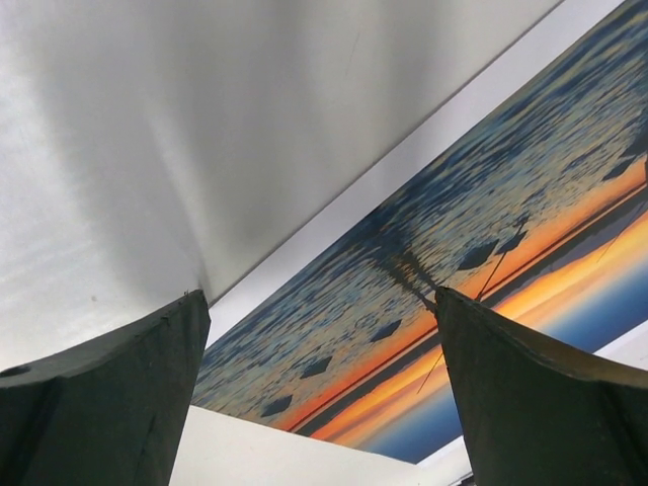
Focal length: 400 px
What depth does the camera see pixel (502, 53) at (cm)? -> 13.0 cm
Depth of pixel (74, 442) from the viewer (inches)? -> 2.8 in
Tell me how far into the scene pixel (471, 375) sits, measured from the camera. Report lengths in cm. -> 11.4 cm
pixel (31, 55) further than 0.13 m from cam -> no
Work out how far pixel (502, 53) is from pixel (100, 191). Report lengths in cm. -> 13.3 cm
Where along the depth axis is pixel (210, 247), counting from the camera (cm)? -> 14.2 cm
